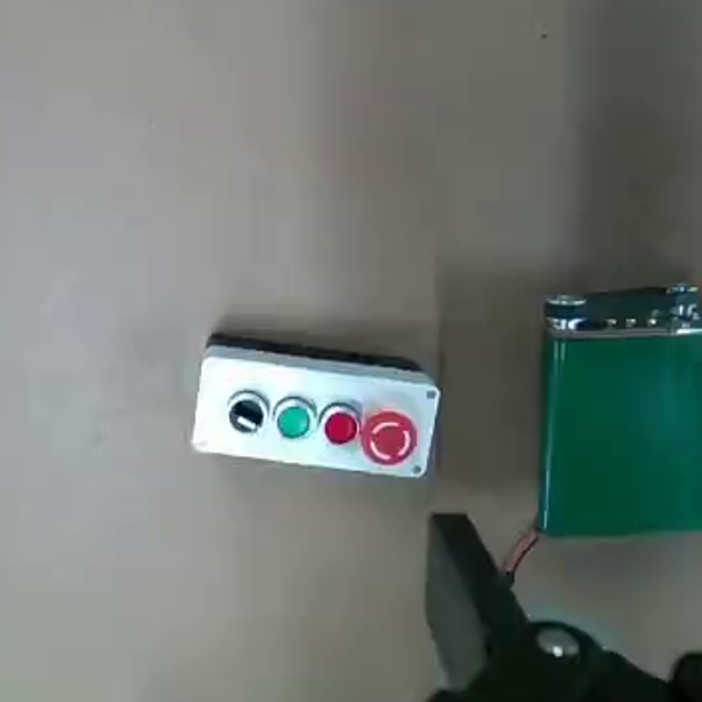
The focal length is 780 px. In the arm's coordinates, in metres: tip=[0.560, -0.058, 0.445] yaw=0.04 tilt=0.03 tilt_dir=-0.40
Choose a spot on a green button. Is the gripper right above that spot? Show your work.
Green button: pixel (294, 421)
Where the gripper would land: (228, 258)
Error right in the image ≈ 0.046 m
Error up in the image ≈ -0.106 m
Image right, in the arm's axes = (cos(yaw), sin(yaw)) = (cos(0.04), sin(0.04)) = (0.999, 0.040)
Image up, in the arm's axes = (-sin(yaw), cos(yaw)) = (-0.040, 0.999)
Move = error right * image right + error up * image up = 0.046 * (0.999, 0.040) + (-0.106) * (-0.040, 0.999) = (0.050, -0.104) m
Target = tip + move = (0.560, -0.058) + (0.050, -0.104) = (0.610, -0.162) m
Distance to move = sqrt(0.050^2 + (-0.104)^2) = 0.115 m
Lined up (within 0.02 m)? 0.115 >= 0.02, so no
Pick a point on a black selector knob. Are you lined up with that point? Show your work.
Black selector knob: pixel (246, 407)
Where the gripper would land: (228, 258)
Error right in the image ≈ 0.012 m
Error up in the image ≈ -0.096 m
Image right, in the arm's axes = (cos(yaw), sin(yaw)) = (cos(0.04), sin(0.04)) = (0.999, 0.040)
Image up, in the arm's axes = (-sin(yaw), cos(yaw)) = (-0.040, 0.999)
Move = error right * image right + error up * image up = 0.012 * (0.999, 0.040) + (-0.096) * (-0.040, 0.999) = (0.016, -0.095) m
Target = tip + move = (0.560, -0.058) + (0.016, -0.095) = (0.576, -0.153) m
Distance to move = sqrt(0.016^2 + (-0.095)^2) = 0.096 m
Lined up (within 0.02 m)? 0.096 >= 0.02, so no
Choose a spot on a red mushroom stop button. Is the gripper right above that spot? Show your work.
Red mushroom stop button: pixel (387, 437)
Where the gripper would land: (228, 258)
Error right in the image ≈ 0.109 m
Error up in the image ≈ -0.115 m
Image right, in the arm's axes = (cos(yaw), sin(yaw)) = (cos(0.04), sin(0.04)) = (0.999, 0.040)
Image up, in the arm's axes = (-sin(yaw), cos(yaw)) = (-0.040, 0.999)
Move = error right * image right + error up * image up = 0.109 * (0.999, 0.040) + (-0.115) * (-0.040, 0.999) = (0.113, -0.111) m
Target = tip + move = (0.560, -0.058) + (0.113, -0.111) = (0.673, -0.169) m
Distance to move = sqrt(0.113^2 + (-0.111)^2) = 0.158 m
Lined up (within 0.02 m)? 0.158 >= 0.02, so no
